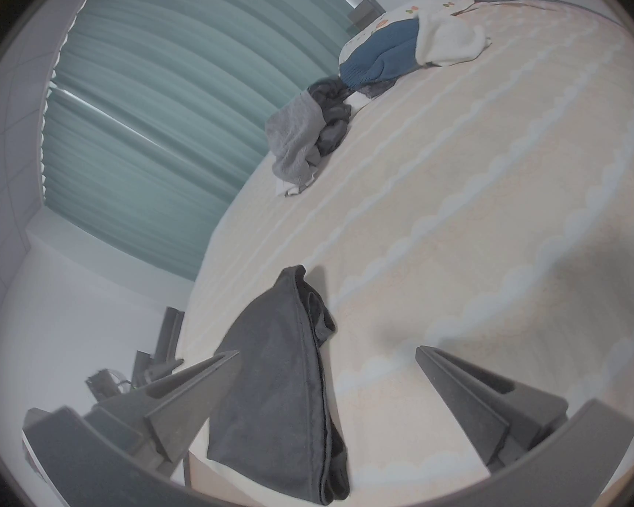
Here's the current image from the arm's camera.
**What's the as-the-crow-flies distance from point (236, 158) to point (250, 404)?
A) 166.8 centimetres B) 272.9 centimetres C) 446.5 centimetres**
A

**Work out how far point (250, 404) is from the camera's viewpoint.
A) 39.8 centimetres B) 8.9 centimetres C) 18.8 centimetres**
C

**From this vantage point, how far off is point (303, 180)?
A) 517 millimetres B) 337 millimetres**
B

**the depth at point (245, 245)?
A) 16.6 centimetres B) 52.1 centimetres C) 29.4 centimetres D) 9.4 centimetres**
B

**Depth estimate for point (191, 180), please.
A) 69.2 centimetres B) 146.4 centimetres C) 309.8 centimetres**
B

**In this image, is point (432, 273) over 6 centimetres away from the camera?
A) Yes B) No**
A

